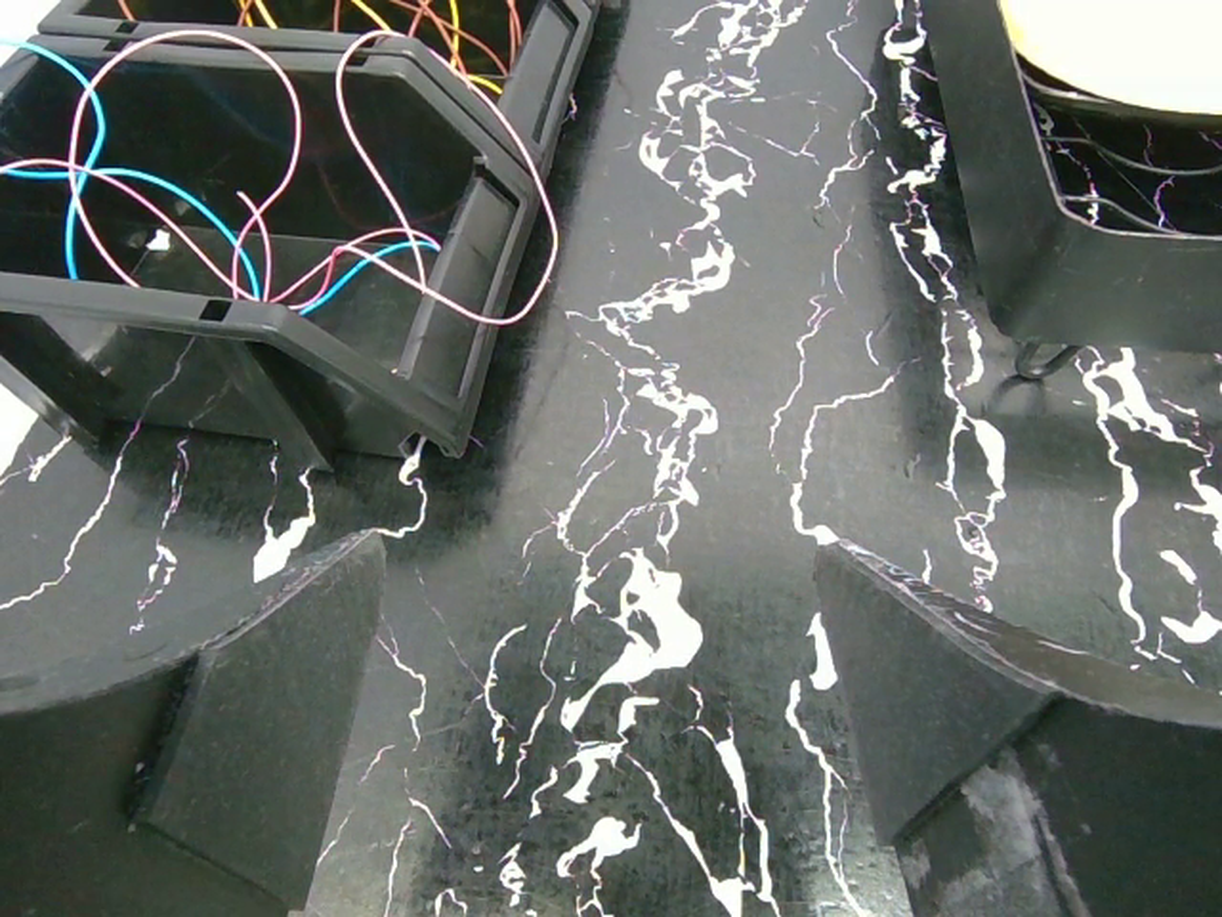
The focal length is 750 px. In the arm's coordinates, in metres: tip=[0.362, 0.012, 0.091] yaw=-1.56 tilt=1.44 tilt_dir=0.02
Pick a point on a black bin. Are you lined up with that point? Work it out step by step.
Black bin: at (363, 373)
Spot straight below the gripper: (617, 682)
Error right in the picture ≈ -0.069 m
Error up in the picture ≈ 0.070 m
Picture right, in the arm's axes = (cos(yaw), sin(yaw)) = (cos(-1.56), sin(-1.56)) = (0.011, -1.000)
Picture up, in the arm's axes = (-sin(yaw), cos(yaw)) = (1.000, 0.011)
Move = error right · picture right + error up · picture up = -0.069 · (0.011, -1.000) + 0.070 · (1.000, 0.011) = (0.069, 0.070) m
Target = tip + move = (0.362, 0.012) + (0.069, 0.070) = (0.431, 0.082) m
Length of the move = √(0.069² + 0.070²) = 0.098 m
Lined up (within 0.02 m)? 0.098 ≥ 0.02, so no
